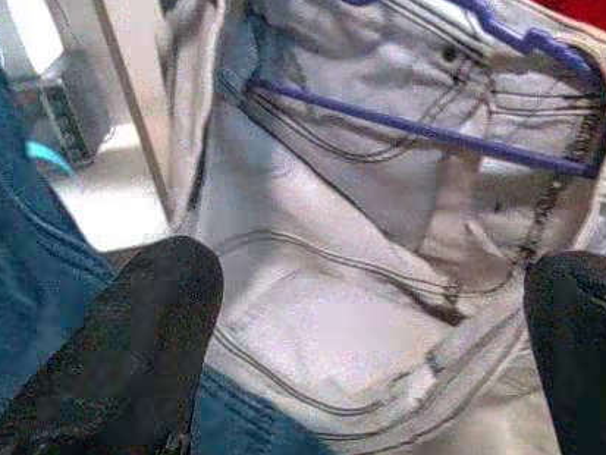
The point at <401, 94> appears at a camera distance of 34.1 cm.
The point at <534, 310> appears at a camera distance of 9.8 cm.
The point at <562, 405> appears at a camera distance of 8.6 cm.
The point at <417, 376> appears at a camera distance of 31.8 cm.
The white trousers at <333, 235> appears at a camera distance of 43.7 cm.
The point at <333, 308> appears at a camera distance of 43.6 cm.
